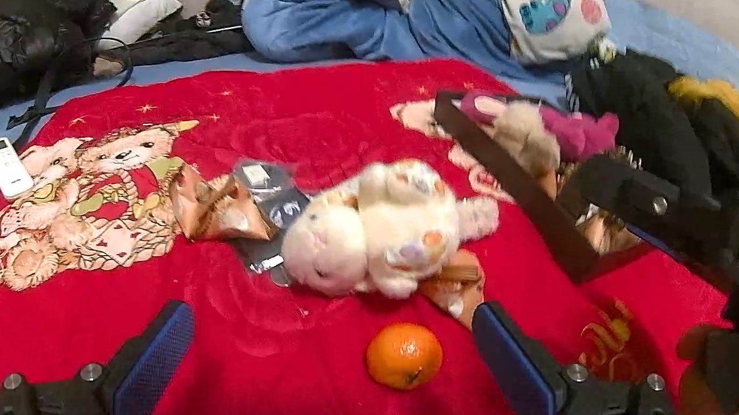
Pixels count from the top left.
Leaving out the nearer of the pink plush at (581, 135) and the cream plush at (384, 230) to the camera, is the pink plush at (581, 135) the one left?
Yes.
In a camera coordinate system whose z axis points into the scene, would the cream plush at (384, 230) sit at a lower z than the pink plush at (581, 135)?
Yes.
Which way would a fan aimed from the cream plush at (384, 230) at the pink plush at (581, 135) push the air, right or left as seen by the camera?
Right.
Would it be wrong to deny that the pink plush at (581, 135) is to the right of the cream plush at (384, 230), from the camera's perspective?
Yes.
